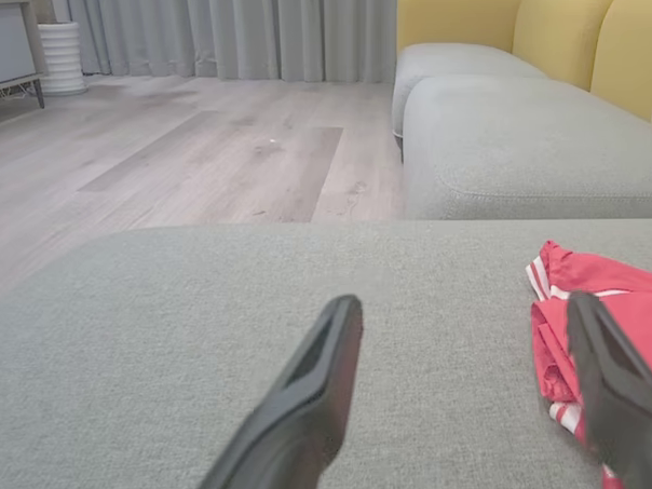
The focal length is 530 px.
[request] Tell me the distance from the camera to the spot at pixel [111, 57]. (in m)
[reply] 4.02
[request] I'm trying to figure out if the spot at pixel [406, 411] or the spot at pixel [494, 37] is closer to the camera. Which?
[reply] spot at pixel [406, 411]
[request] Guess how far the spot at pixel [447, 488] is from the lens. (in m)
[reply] 0.24
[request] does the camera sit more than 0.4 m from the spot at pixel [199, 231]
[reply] yes
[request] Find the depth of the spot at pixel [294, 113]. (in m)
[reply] 2.83
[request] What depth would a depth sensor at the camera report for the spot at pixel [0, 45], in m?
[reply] 2.69
